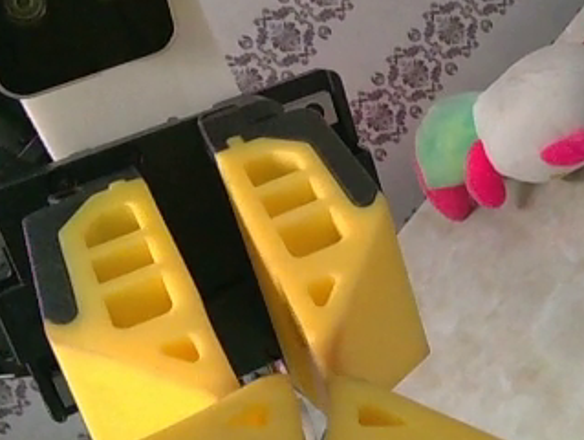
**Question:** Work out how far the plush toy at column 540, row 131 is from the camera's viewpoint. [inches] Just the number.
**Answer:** 20.0

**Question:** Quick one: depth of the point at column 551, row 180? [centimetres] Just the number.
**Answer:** 57.7

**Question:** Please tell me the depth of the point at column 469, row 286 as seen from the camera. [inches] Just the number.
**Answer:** 22.9

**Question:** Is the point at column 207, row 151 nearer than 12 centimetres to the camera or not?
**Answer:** no

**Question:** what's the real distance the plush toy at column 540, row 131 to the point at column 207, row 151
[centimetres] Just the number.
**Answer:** 39.7

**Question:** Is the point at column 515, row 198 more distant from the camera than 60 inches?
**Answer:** no

